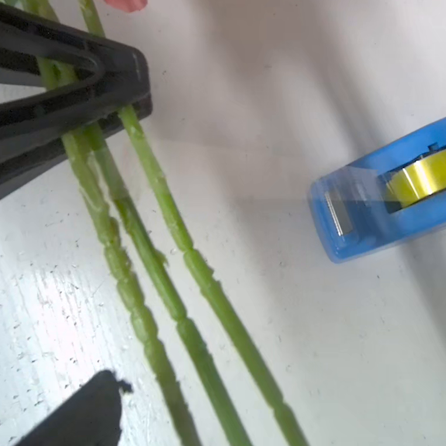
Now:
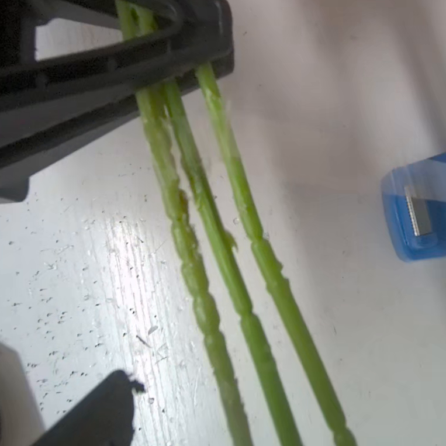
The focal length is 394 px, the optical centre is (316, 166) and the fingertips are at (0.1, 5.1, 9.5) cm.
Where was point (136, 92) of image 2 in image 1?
[62, 135]
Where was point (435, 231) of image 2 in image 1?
[356, 229]
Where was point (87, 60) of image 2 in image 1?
[13, 109]
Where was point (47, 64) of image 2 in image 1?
out of view
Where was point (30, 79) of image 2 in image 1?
out of view
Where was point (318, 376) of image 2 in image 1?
[257, 366]
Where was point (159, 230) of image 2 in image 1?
[95, 272]
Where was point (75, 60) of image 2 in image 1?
[1, 110]
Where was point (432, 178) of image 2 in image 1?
[349, 182]
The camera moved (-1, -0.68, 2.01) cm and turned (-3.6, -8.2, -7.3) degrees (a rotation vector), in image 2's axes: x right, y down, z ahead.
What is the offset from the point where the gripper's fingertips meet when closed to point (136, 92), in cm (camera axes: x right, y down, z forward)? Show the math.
Same point in image 1: (62, 135)
Lens distortion: small
With the camera's turn undone = (62, 135) rotated by (3.6, 8.2, 7.3) degrees = (141, 87)
Disparity in x = 141 - 136 = 5 px, too small to triangulate
Depth ≈ 10.6 cm
Right of the camera = (x - centre x) × depth / focal length = (136 - 316) × 10.6 / 394 = -4.8 cm
Down from the camera = (y - centre y) × depth / focal length = (92 - 166) × 10.6 / 394 = -2.0 cm
Offset = (right, down, depth) - fingertips = (-4.8, -2.0, 10.6) - (0.1, 5.1, 9.5) = (-4.9, -7.1, 1.1) cm
Between the fingers? no
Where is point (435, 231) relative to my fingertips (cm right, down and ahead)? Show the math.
Same point in image 1: (356, 229)
Lens distortion: small
With the camera's turn undone = (356, 229) rotated by (3.6, 8.2, 7.3) degrees = (406, 213)
Disparity in x = 406 - 435 = -29 px
Pixels from centre = 406 - 316 = 90 px
Depth = (focal length × move right - pixels from centre × move ahead) / disparity = (394 × (-1) - 90 × 2.01) / (-29) = (-394 - 180.9) / (-29) = -574.9 / (-29) = 19.8 cm
Right of the camera ≈ 6.0 cm
Down from the camera ≈ 3.1 cm
Offset = (right, down, depth) - fingertips = (6.0, 3.1, 19.8) - (0.1, 5.1, 9.5) = (5.9, -2.0, 10.3) cm
Between the fingers? no
